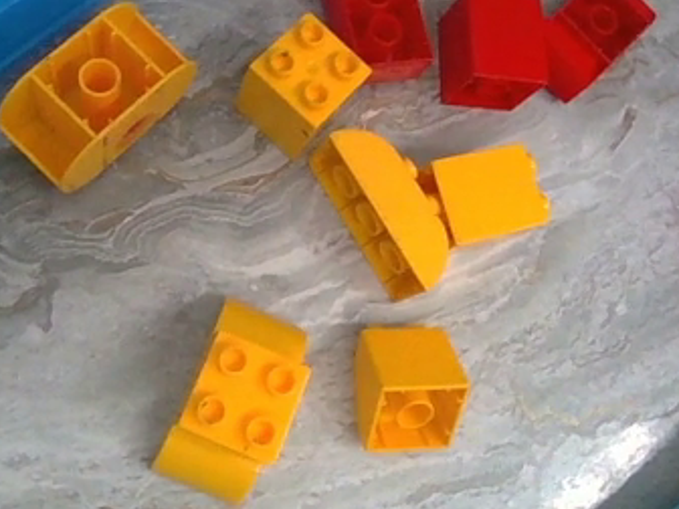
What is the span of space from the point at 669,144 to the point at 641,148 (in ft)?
0.049

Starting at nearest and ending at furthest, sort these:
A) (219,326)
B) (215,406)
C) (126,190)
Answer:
(215,406)
(219,326)
(126,190)

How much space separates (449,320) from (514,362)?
0.099 ft

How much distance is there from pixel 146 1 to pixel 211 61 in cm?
3.5

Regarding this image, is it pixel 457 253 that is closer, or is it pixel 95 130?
pixel 95 130

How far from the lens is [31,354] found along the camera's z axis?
267mm

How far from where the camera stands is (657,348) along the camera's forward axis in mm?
332

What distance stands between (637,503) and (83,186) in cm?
23.9

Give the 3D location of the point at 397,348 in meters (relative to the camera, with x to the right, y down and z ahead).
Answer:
(0.020, 0.032, 0.283)

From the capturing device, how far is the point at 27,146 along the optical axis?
0.254 metres

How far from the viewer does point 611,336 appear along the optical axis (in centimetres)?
32.7

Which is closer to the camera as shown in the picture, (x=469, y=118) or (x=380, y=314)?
(x=380, y=314)

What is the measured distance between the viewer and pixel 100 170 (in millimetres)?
275

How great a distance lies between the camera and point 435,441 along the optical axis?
290mm

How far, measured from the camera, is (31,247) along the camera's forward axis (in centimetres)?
27.2

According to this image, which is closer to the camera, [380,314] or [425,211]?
[425,211]

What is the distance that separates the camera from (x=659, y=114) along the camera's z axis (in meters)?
0.355

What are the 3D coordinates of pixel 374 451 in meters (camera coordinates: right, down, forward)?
(0.012, 0.070, 0.292)

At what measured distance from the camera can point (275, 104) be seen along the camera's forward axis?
274mm

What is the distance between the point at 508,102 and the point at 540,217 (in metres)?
0.059

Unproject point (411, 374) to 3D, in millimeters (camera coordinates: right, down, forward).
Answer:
(24, 40, 273)

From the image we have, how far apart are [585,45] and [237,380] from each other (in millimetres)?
198

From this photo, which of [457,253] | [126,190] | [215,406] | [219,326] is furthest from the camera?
[457,253]
